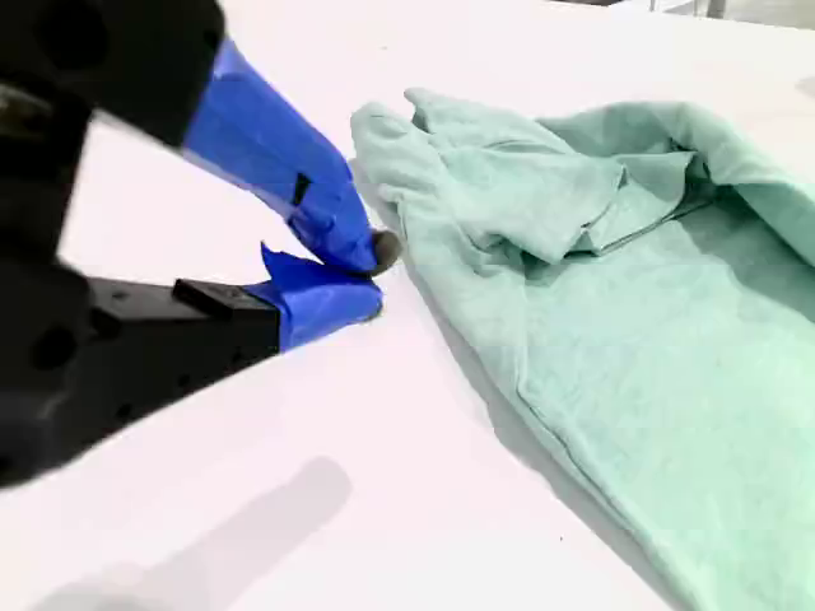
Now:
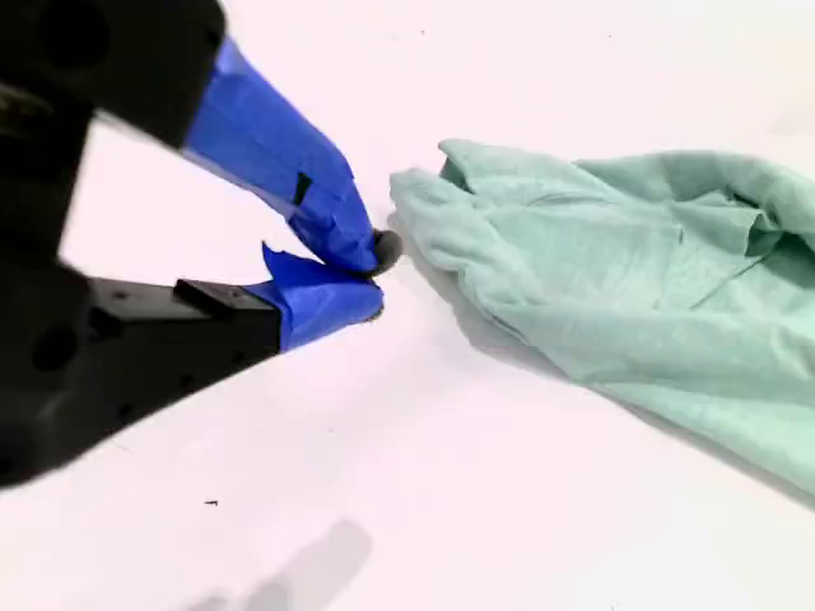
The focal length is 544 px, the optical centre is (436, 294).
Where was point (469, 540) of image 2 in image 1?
[408, 487]
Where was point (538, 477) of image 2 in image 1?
[489, 425]
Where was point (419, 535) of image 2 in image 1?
[350, 483]
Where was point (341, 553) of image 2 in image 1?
[254, 503]
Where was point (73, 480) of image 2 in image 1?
out of view
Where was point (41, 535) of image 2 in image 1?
out of view
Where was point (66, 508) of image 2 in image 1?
out of view
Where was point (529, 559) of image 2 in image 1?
[476, 505]
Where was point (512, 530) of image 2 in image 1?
[458, 476]
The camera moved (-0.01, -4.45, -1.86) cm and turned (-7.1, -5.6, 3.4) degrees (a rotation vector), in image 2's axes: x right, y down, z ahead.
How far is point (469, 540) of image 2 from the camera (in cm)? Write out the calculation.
Match in image 1: (408, 487)
Lens distortion: too large to triangulate
Depth ~ 16.6 cm
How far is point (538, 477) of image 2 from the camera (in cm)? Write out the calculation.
Match in image 1: (489, 425)
Lens distortion: too large to triangulate
Depth ~ 17.7 cm
